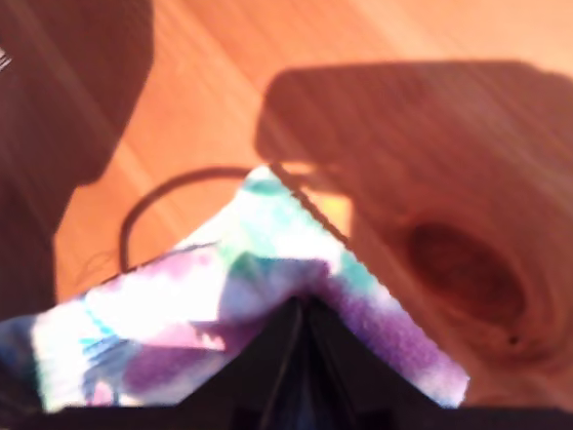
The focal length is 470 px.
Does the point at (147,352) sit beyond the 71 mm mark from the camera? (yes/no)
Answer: yes
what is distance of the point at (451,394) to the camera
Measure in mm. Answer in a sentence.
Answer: The depth is 119 mm.
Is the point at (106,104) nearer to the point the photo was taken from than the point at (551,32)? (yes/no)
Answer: no
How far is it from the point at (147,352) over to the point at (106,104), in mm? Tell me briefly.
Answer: Just about 87 mm.
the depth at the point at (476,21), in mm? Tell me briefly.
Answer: Roughly 124 mm from the viewpoint.
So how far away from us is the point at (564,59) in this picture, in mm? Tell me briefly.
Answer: Roughly 117 mm.
